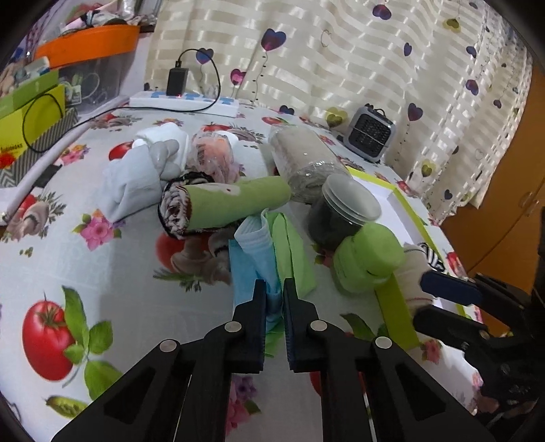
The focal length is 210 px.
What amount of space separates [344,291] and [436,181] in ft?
3.219

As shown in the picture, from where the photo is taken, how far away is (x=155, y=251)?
0.156m

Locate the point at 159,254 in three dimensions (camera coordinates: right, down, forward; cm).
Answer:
(-9.3, 1.9, 15.6)

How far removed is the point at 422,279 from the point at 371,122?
46.6cm

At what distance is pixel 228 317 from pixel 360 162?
477 millimetres

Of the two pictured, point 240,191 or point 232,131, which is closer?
point 240,191

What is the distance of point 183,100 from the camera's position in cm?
35.3

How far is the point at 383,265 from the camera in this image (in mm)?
151

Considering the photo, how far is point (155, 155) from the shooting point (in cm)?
15.9

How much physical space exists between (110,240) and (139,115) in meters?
0.316

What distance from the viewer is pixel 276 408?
4.15 inches

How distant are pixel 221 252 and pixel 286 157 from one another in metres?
0.147

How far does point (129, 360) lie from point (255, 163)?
279 mm

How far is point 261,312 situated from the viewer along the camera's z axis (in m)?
0.091

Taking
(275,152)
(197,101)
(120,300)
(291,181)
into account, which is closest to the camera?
(120,300)

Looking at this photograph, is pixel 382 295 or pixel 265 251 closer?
pixel 265 251

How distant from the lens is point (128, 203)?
0.150 m

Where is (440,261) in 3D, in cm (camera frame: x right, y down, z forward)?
(25.2, 4.6, 23.8)

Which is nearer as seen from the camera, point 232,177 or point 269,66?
point 232,177

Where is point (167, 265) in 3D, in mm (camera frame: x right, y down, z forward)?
(-84, 28, 152)

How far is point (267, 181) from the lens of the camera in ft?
0.579

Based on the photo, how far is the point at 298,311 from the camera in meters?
0.090

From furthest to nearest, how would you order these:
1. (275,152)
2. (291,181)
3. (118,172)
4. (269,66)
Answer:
(269,66), (275,152), (291,181), (118,172)
